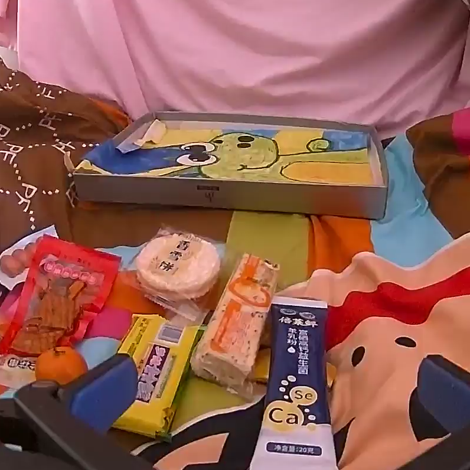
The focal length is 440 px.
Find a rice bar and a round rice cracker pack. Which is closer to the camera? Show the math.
Rice bar: pixel (241, 333), depth ≈ 28.4 cm
Round rice cracker pack: pixel (178, 269), depth ≈ 35.8 cm
Compare the depths: 28.4 < 35.8
Closer to the camera: rice bar
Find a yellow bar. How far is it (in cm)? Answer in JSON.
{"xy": [156, 377], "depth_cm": 25.7}
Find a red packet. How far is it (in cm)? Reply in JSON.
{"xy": [61, 306], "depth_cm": 32.7}
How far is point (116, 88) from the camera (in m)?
0.626
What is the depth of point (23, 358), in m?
0.283
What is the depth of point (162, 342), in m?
0.285
